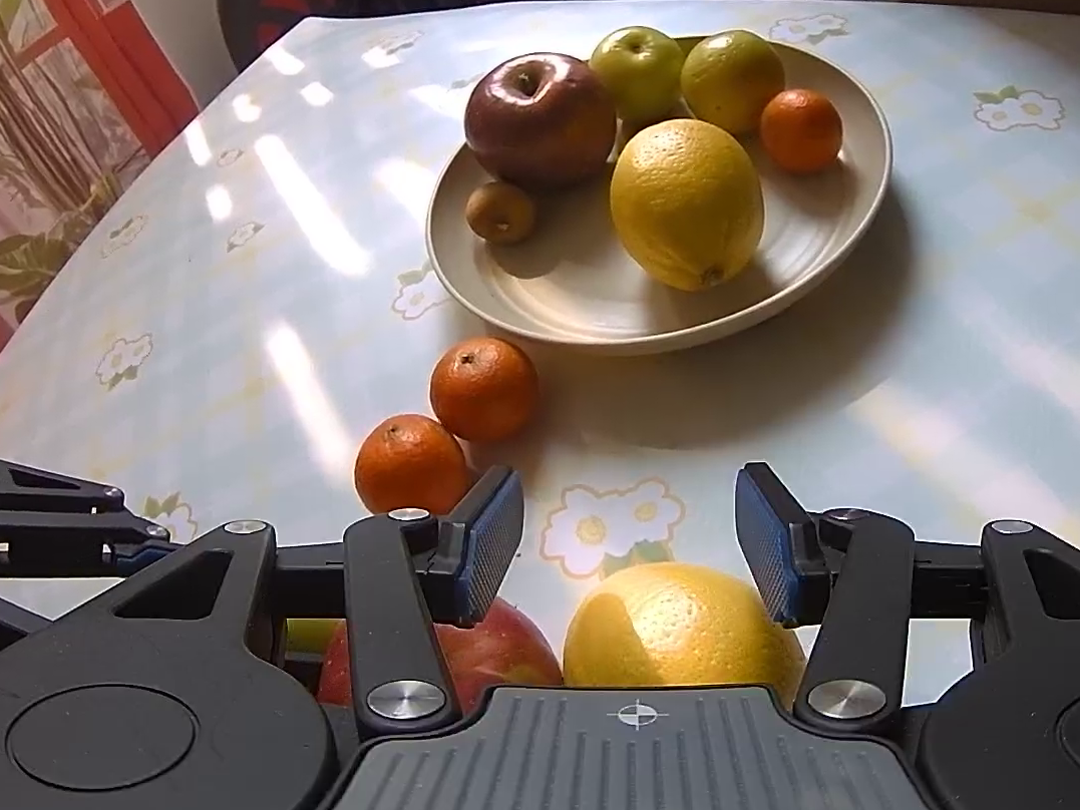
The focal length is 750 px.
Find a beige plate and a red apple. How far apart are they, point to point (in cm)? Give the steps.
Beige plate: pixel (571, 289), depth ≈ 30.2 cm
Red apple: pixel (537, 121), depth ≈ 30.4 cm
Difference in the image plane ≈ 7.1 cm
Depth difference = 30.4 − 30.2 = 0.2 cm
Straight-line distance = √(difference in the image plane² + depth difference²) = √(7.1² + 0.2²) = 7.1 cm
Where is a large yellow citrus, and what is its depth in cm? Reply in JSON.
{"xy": [660, 624], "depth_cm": 15.6}
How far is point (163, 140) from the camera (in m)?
0.826
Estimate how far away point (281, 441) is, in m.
0.291
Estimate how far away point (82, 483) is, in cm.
19.8
